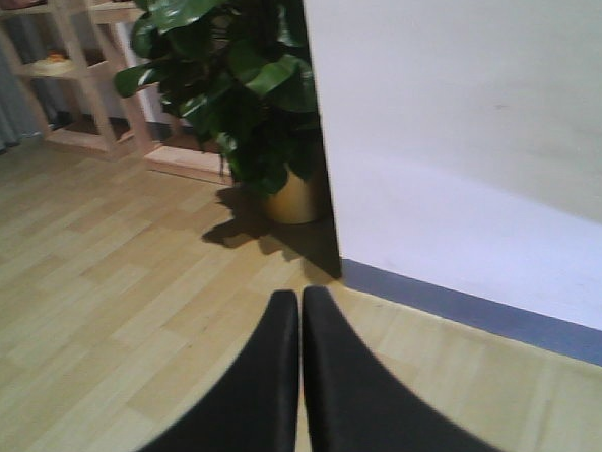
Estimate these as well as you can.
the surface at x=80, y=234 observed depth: 2.1 m
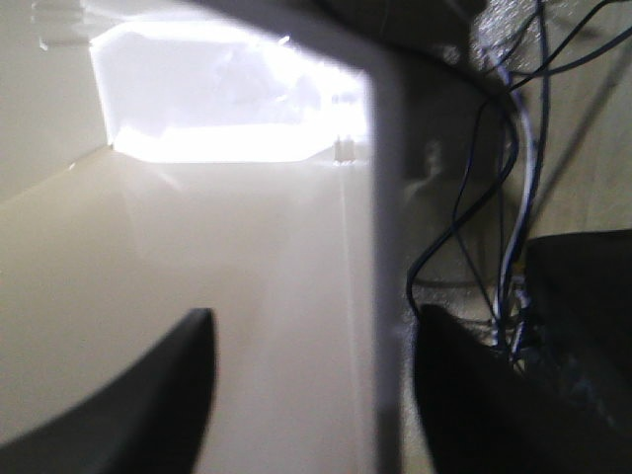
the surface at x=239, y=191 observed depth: 0.5 m
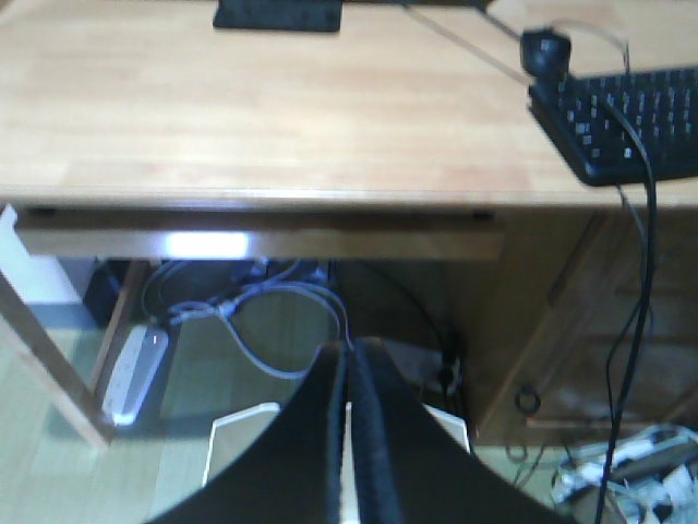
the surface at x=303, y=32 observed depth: 0.8 m
